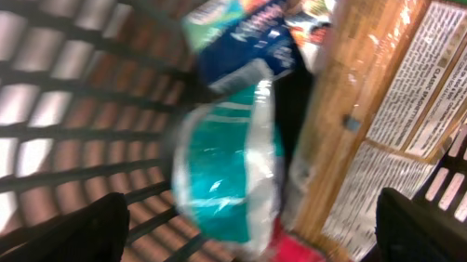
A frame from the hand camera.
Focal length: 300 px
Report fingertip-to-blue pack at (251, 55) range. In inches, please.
5.9 inches.
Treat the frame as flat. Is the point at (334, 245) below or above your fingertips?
Below.
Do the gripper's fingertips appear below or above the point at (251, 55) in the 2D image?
Below.
